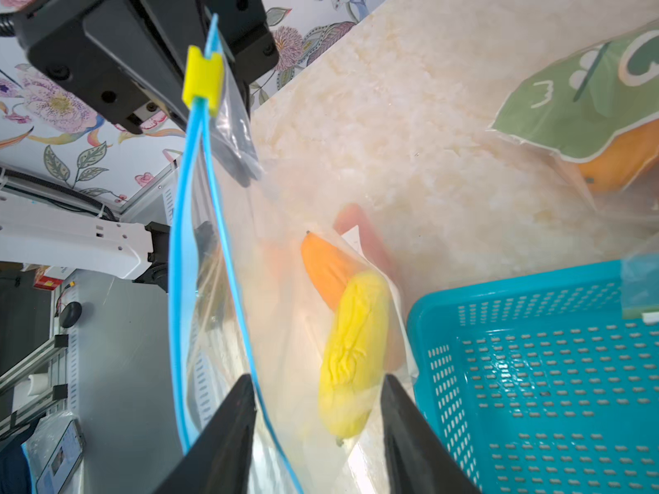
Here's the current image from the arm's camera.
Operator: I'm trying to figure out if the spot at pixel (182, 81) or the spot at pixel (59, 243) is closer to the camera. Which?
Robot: The spot at pixel (182, 81) is nearer the lens.
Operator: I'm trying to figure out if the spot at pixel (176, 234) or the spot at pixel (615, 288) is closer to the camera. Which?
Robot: The spot at pixel (176, 234) is nearer the lens.
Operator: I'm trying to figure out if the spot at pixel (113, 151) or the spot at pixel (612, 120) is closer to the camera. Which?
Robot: The spot at pixel (612, 120) is nearer the lens.
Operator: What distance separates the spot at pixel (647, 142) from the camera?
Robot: It's 23.4 cm away.
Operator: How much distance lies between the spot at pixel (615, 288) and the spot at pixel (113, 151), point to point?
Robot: Roughly 83.7 cm in a straight line.
